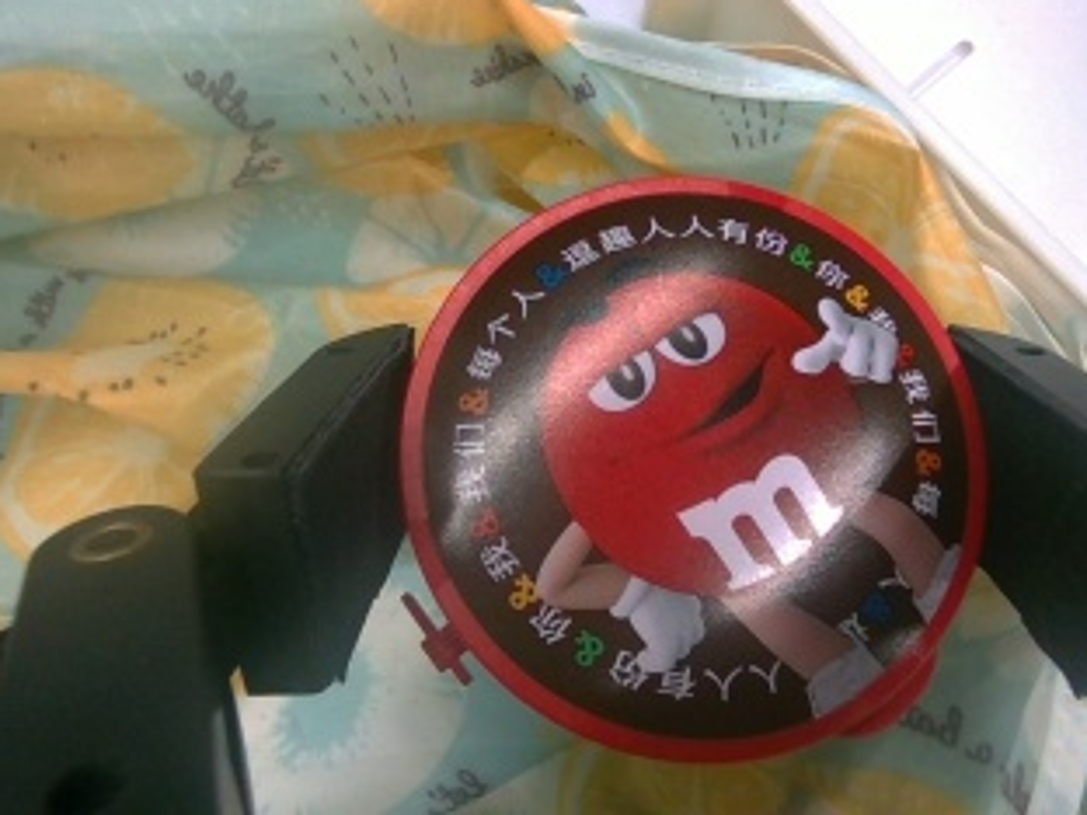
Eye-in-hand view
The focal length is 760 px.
Could you tell me the width of the round red-rimmed tin?
A. 0.066 m
B. 0.608 m
C. 0.290 m
D. 0.139 m
A
What depth would a depth sensor at the camera report for the round red-rimmed tin?
A. 0.366 m
B. 0.086 m
C. 0.225 m
D. 0.139 m
B
